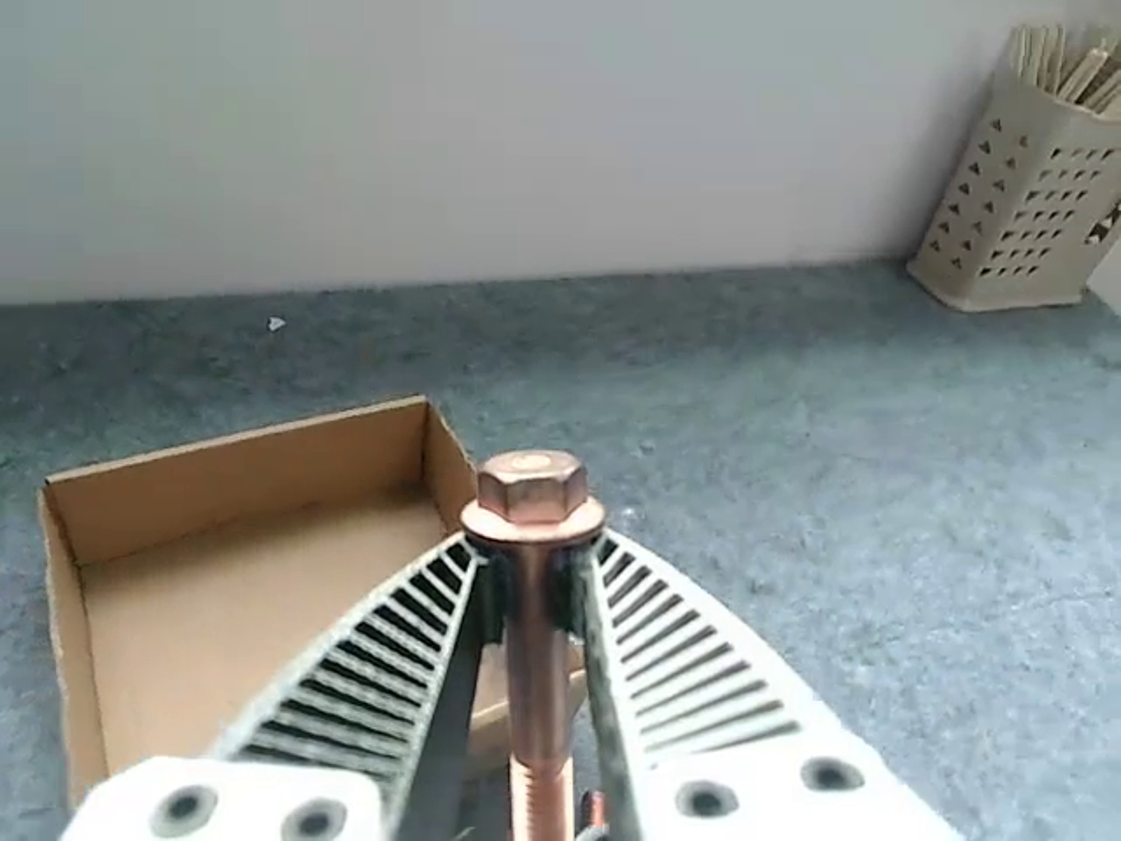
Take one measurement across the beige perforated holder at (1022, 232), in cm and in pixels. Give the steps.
Actual size ~ 15.8 cm
Opposite edges: (984, 308), (1082, 109)
Apparent size = sqrt((1082 - 984)**2 + (308 - 109)**2) = 222 px
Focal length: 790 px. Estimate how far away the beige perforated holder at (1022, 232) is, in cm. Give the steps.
Depth = focal length * actual size / apparent size = 790 * 15.8 / 222 = 56.2 cm
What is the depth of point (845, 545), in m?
0.405
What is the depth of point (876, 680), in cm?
34.8
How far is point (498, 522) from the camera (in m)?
0.122
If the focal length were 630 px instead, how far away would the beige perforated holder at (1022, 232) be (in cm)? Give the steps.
Depth = focal length * actual size / apparent size = 630 * 15.8 / 222 = 44.8 cm
